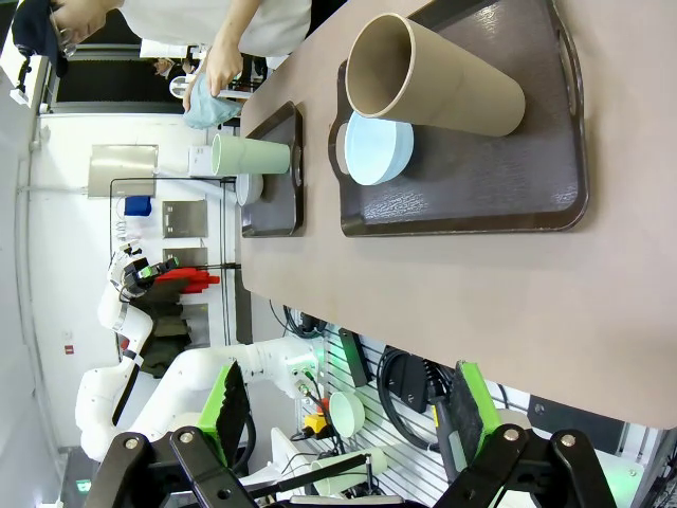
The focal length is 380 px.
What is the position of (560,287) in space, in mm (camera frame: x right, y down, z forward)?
(200, 22, 315)

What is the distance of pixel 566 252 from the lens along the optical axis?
30.7cm

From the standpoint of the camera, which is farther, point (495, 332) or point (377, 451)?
point (377, 451)

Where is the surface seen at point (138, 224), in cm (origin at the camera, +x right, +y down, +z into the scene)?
(-222.9, -41.4, 375.0)

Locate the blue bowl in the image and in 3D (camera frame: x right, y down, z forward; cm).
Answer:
[376, 148], at (4.0, -14.0, 45.5)

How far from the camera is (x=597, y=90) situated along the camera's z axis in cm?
25.8

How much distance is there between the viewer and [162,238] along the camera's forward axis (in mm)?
3890

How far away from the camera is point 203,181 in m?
4.070

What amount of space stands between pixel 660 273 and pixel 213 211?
14.148 ft

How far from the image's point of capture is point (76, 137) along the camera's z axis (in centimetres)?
332.4

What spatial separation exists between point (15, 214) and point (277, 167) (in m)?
3.763

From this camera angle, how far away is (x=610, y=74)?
243 mm

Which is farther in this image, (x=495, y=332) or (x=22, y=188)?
(x=22, y=188)

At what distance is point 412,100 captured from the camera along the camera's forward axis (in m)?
0.254

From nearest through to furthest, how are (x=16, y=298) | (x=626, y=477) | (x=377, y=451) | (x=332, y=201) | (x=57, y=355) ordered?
(x=626, y=477) → (x=332, y=201) → (x=377, y=451) → (x=16, y=298) → (x=57, y=355)

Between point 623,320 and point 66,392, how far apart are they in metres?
4.785

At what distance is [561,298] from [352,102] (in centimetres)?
25.4

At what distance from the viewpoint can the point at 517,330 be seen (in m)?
0.357
